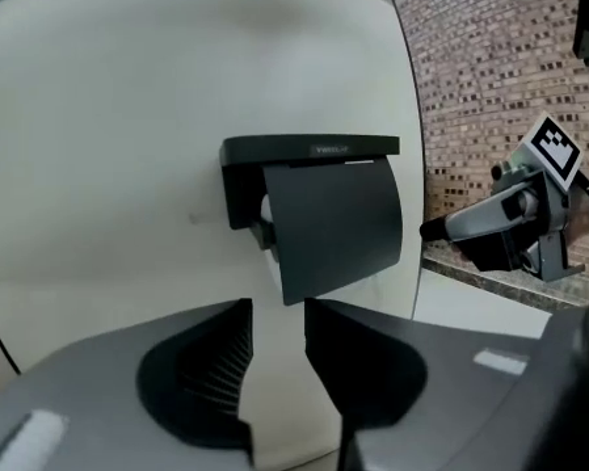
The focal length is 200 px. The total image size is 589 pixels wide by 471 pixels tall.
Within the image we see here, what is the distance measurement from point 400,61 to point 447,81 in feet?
5.677

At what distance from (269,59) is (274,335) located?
409mm

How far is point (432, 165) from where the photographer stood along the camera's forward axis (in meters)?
1.600

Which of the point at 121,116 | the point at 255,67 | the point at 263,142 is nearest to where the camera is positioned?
the point at 263,142

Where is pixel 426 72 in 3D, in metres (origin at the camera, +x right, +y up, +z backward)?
(1.307, 1.473, -1.298)

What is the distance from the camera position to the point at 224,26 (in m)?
0.161

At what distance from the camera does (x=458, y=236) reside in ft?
0.497

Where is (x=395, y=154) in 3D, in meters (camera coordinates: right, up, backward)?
(0.107, 0.082, -0.184)

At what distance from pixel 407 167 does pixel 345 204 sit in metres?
0.271

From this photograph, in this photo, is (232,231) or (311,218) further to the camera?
(232,231)

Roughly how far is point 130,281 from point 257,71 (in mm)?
318

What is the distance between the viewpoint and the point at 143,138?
0.170m

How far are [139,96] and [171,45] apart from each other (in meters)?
0.079

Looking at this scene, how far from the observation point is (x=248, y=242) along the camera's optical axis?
0.823 ft

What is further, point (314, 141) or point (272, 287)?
point (272, 287)

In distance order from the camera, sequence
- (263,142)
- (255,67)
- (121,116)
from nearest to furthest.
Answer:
(263,142), (121,116), (255,67)

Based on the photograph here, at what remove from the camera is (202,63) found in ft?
0.555

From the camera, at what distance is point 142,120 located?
6.44 inches

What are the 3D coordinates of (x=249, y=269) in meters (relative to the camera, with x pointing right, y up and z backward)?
(-0.059, -0.046, -0.261)

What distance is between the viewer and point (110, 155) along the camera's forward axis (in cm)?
16.0

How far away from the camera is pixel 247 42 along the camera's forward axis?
0.589 feet

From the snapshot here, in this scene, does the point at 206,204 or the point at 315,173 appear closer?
the point at 315,173

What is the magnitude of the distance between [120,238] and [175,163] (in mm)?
114
